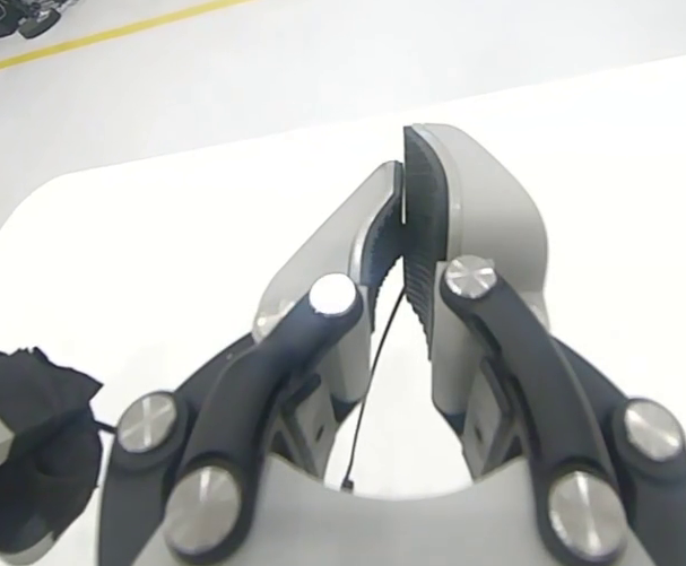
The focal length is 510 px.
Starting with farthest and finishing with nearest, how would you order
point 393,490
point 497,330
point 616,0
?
point 616,0
point 393,490
point 497,330

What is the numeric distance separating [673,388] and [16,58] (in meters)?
3.506

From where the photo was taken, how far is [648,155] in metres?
0.285

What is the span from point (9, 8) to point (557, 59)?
329.5 centimetres

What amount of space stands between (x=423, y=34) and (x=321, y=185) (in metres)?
1.342

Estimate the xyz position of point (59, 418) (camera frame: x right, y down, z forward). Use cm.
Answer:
(-8.3, 3.6, 17.8)

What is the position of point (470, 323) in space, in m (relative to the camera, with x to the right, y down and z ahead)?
(0.023, 0.006, 0.090)

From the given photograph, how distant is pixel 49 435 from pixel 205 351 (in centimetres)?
18.7

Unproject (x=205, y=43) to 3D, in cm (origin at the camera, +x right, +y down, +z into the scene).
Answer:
(-59.0, -102.9, 203.8)

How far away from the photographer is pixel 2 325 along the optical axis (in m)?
0.469

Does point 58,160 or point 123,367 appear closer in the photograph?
point 123,367

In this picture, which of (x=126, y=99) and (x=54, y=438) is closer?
(x=54, y=438)

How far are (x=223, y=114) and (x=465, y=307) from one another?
1.788 metres

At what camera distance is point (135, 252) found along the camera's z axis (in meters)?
0.449

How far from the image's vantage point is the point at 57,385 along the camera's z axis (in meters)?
0.182

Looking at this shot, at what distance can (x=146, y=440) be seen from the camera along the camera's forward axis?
8.7cm

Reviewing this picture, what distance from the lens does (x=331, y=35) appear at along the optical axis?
1.686 m

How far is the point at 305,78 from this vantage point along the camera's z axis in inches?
63.91

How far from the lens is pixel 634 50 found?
1102 mm

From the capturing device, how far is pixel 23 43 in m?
2.911

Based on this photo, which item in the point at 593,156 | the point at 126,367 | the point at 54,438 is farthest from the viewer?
the point at 126,367

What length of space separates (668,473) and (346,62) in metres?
1.689

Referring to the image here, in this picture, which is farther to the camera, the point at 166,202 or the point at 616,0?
the point at 616,0
